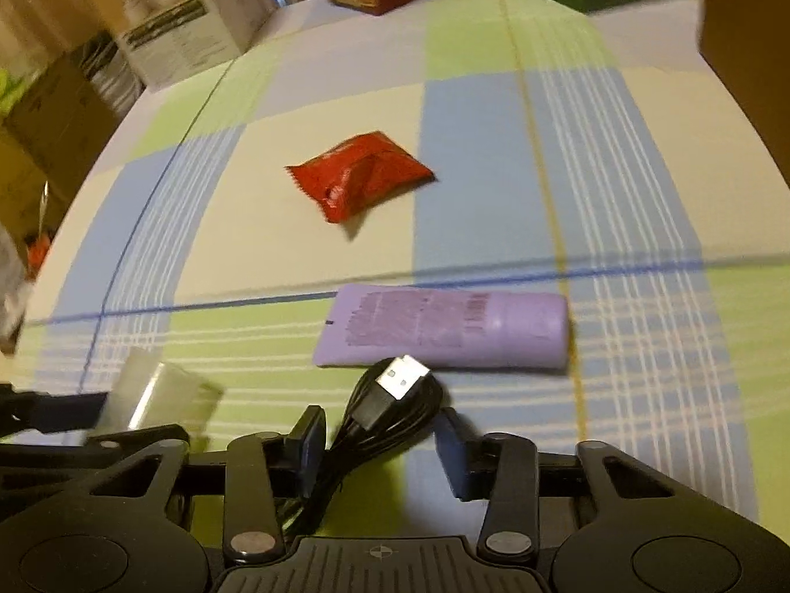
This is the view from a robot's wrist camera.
distance from the purple tube at (450,329) to the red snack packet at (361,181) is roughly 4 inches
Relative to the camera, the red snack packet at (361,181) sits at a depth of 9 inches.
